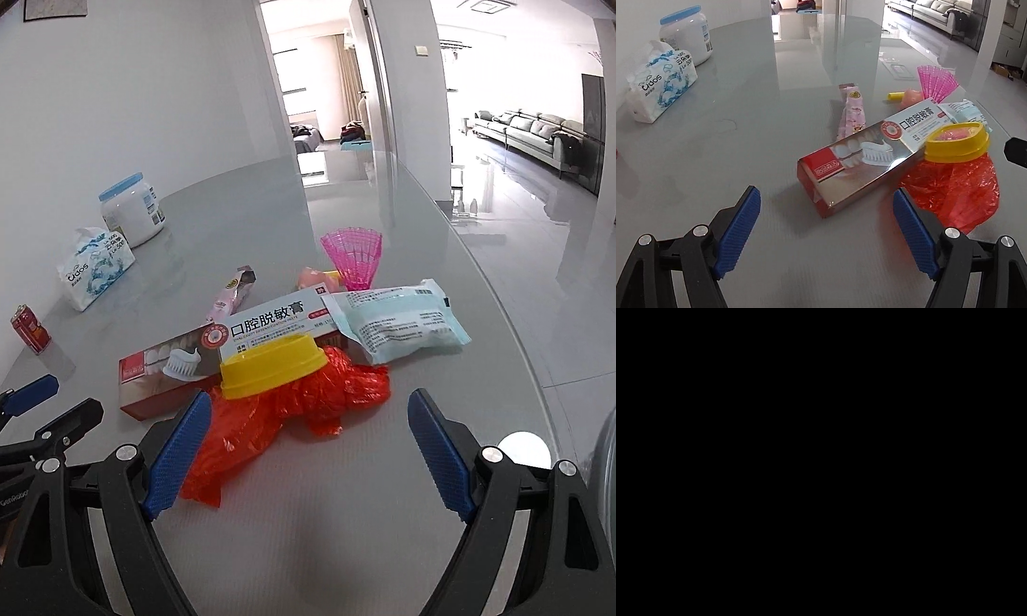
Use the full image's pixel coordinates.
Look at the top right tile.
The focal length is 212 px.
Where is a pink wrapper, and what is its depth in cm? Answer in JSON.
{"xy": [854, 114], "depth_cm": 26.9}
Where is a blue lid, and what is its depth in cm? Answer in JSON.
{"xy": [680, 14], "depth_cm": 36.9}
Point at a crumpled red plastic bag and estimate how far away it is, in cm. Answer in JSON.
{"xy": [961, 190], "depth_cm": 14.3}
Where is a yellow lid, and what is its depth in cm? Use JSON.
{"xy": [956, 143], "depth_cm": 16.6}
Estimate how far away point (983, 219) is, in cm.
12.0
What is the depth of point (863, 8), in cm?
194.6
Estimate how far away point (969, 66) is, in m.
2.563
